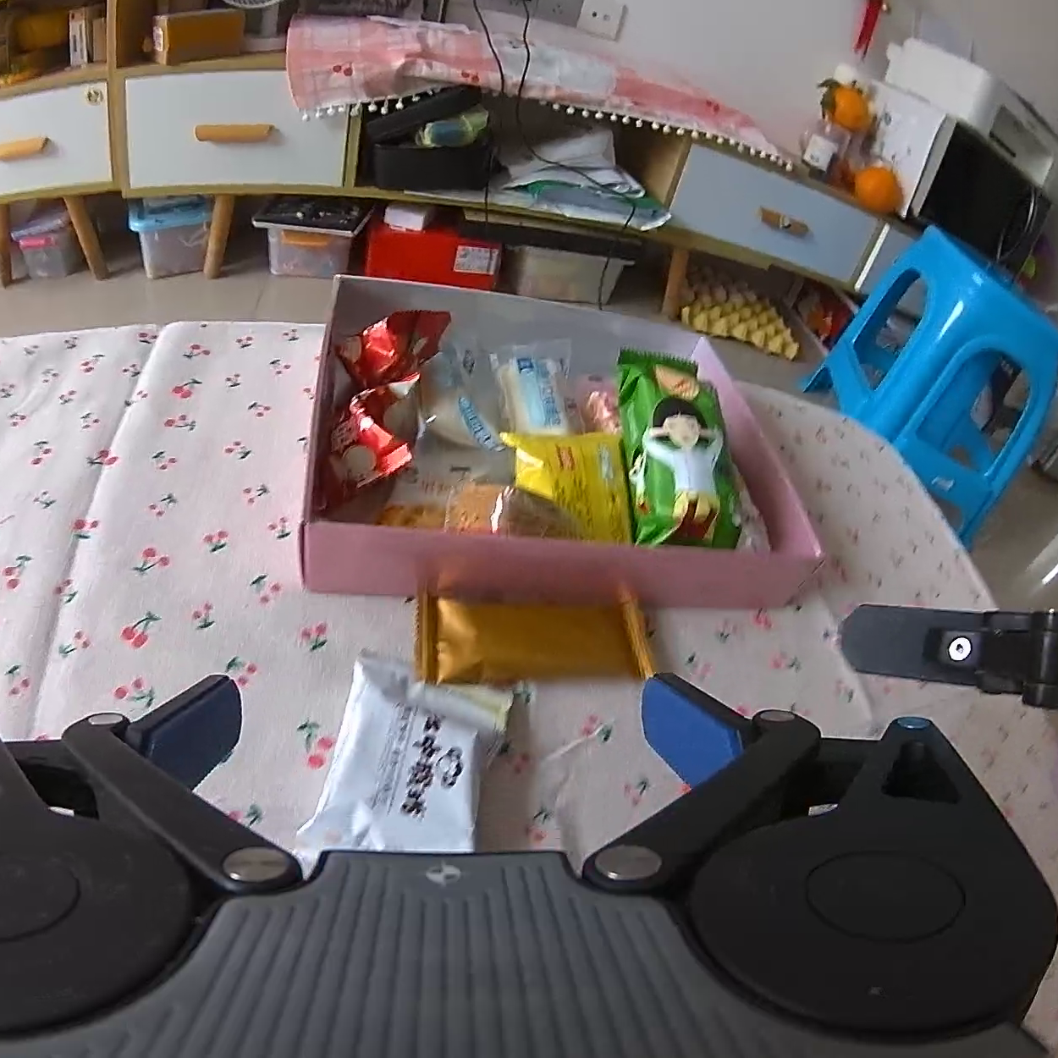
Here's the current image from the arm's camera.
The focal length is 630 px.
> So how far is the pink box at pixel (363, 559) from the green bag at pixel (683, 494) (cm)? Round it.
14
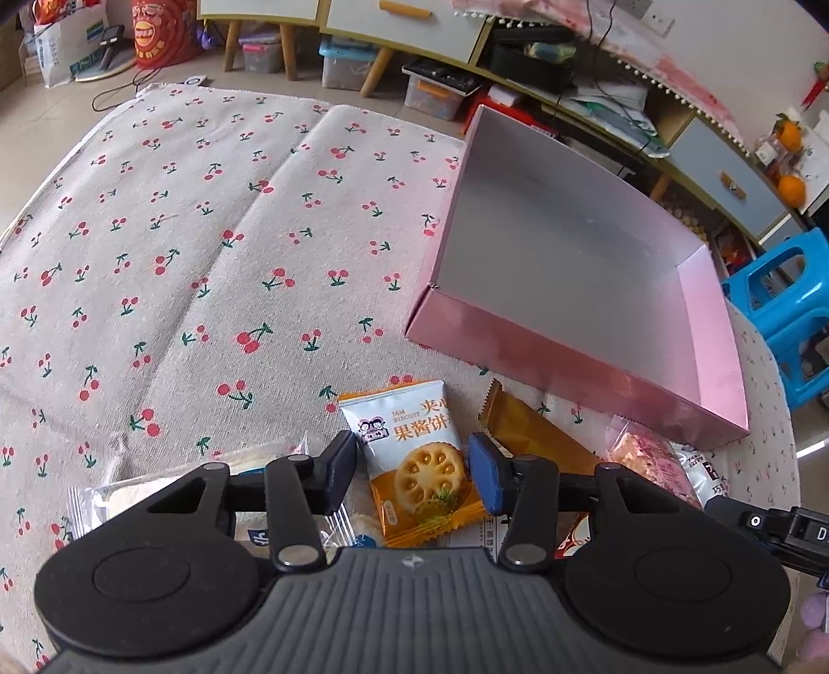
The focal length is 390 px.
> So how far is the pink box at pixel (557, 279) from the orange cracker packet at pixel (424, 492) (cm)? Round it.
17
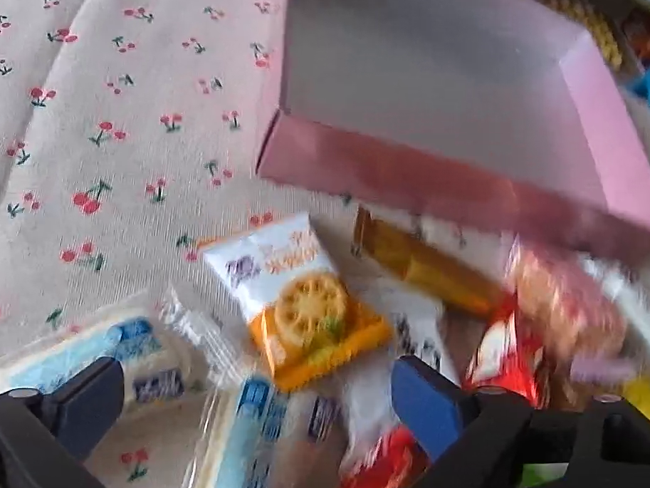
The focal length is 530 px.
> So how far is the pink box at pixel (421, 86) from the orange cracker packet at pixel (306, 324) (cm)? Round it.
19
